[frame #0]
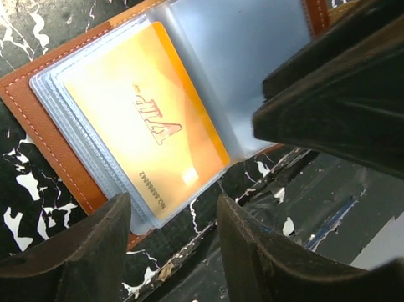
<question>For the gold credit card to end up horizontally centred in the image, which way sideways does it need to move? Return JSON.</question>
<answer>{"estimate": "right"}</answer>
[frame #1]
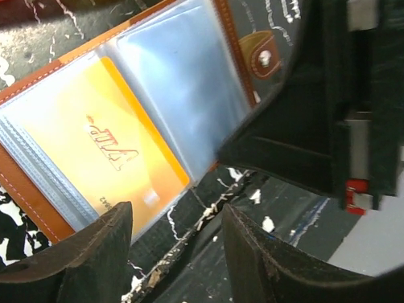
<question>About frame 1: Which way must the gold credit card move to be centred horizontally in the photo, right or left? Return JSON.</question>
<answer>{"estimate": "right"}</answer>
